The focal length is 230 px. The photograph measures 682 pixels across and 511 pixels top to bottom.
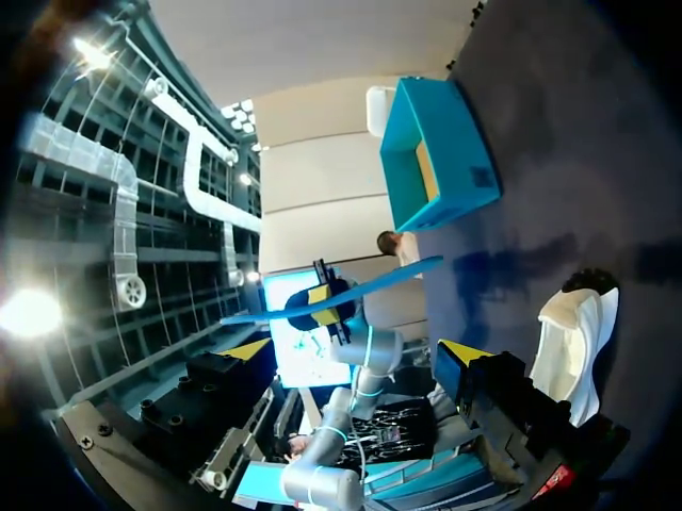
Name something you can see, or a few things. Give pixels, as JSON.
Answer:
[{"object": "shoe", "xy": [570, 341]}, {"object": "insole", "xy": [387, 279]}]

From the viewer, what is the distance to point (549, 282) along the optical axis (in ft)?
0.852

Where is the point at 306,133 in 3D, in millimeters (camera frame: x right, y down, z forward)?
(-549, -1408, 2134)

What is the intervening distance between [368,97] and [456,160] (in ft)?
4.445

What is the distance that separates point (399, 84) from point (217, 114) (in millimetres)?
5904

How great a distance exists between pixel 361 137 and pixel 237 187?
4.641 metres

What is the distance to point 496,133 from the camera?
12.27 inches

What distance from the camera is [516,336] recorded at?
13.82 inches

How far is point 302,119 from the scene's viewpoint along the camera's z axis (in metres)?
1.907

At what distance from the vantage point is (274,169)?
7.137 feet

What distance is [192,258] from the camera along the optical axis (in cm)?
412.0

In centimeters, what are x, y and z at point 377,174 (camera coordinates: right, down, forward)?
(22.3, -91.9, 221.9)

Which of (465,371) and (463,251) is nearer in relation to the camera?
(465,371)

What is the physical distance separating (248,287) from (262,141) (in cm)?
493.9

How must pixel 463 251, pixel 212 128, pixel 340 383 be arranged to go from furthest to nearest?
pixel 212 128
pixel 340 383
pixel 463 251

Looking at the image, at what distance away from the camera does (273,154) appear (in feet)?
7.158

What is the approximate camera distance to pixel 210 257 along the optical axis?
472.9 centimetres

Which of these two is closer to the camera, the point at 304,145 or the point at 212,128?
the point at 304,145
